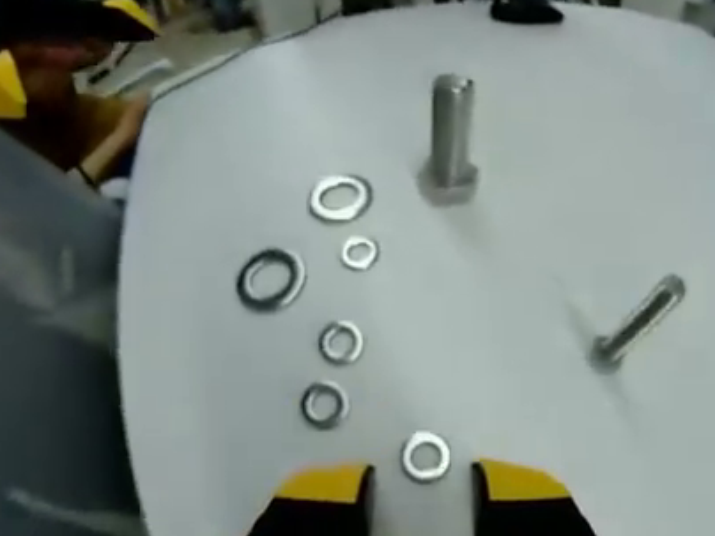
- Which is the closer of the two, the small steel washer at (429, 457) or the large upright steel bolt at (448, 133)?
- the small steel washer
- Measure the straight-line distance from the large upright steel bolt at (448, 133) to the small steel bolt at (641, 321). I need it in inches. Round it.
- ~5 in
